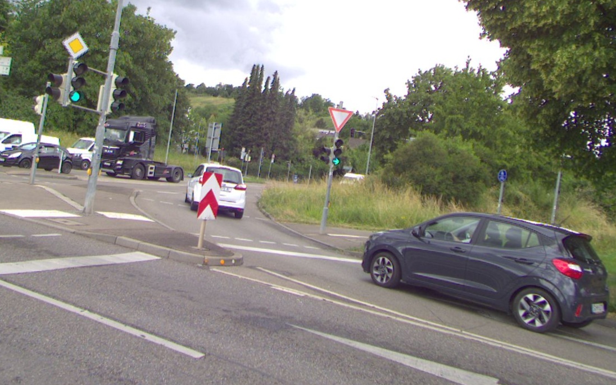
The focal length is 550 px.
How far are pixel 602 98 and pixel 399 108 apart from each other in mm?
34766

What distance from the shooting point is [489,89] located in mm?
36190

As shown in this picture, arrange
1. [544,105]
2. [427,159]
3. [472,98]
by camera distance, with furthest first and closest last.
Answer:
[472,98] → [427,159] → [544,105]

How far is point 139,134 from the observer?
106 feet

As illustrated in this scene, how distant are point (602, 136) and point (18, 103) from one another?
5101cm

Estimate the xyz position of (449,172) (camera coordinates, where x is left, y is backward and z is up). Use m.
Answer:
(-6.61, -27.30, 0.92)

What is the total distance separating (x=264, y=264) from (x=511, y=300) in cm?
380

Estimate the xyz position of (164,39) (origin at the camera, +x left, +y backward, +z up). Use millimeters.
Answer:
(15756, -58979, 16206)

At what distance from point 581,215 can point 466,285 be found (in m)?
24.2

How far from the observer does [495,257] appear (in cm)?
843

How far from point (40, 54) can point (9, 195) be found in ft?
147

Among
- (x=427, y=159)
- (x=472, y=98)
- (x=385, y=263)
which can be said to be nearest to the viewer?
(x=385, y=263)

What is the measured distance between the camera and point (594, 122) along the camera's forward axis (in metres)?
13.2

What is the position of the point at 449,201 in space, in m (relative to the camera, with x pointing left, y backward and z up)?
(-6.63, -27.30, -0.38)

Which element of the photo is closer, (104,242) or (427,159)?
(104,242)

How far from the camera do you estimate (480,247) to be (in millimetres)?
8618

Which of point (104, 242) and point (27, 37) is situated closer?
point (104, 242)

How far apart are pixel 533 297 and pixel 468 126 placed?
2688 cm

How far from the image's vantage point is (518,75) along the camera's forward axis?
1303 centimetres

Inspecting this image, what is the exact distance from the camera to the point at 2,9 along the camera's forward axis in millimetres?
59357

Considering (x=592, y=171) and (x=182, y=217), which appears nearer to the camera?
(x=592, y=171)

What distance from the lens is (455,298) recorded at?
976cm

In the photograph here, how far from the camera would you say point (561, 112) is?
1211cm
